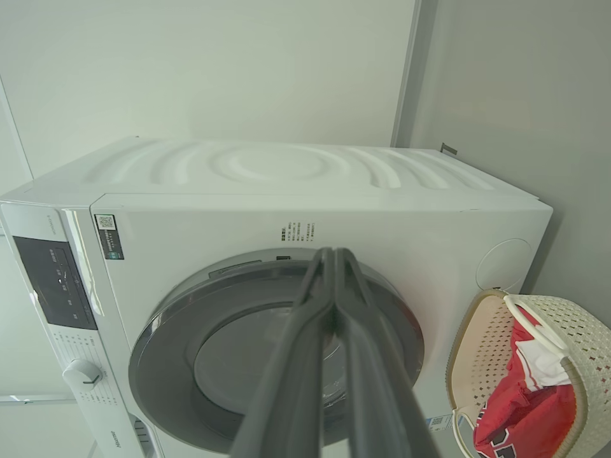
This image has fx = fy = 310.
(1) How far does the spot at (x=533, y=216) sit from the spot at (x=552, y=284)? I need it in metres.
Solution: ~0.118 metres.
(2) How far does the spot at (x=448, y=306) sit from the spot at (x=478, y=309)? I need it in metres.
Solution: ~0.049 metres.
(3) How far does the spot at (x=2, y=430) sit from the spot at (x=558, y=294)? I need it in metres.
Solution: ~2.064 metres.
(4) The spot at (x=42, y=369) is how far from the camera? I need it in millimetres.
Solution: ~1161 millimetres.
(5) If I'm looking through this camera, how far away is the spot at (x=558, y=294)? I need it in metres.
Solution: ~0.462 metres.
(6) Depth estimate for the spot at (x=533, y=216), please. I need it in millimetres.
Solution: ~468 millimetres.
